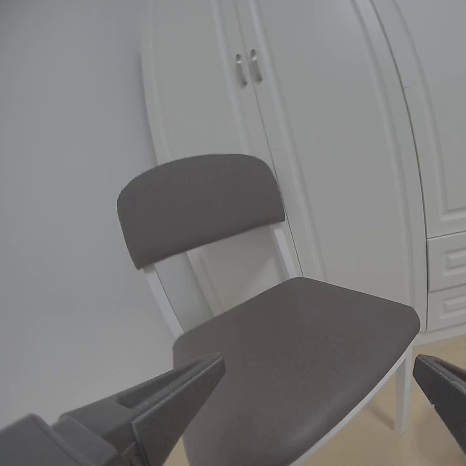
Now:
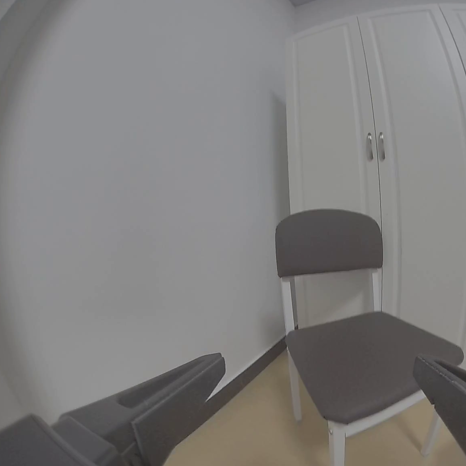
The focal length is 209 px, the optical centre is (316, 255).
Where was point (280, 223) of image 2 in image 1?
[123, 191]
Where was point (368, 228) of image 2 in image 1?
[253, 171]
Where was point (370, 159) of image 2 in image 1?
[244, 85]
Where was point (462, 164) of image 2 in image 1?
[366, 67]
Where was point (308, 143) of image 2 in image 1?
[169, 89]
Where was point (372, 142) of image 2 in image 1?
[243, 65]
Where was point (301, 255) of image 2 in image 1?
[161, 229]
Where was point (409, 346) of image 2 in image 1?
[333, 324]
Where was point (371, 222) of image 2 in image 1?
[256, 163]
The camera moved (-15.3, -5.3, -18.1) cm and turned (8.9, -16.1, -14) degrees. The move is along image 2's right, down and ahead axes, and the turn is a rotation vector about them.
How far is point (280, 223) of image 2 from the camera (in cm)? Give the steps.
Match in image 1: (123, 191)
Lens distortion: too large to triangulate
Depth ≈ 62.8 cm
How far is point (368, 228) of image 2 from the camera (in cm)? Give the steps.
Match in image 1: (253, 171)
Lens distortion: too large to triangulate
Depth ≈ 73.1 cm
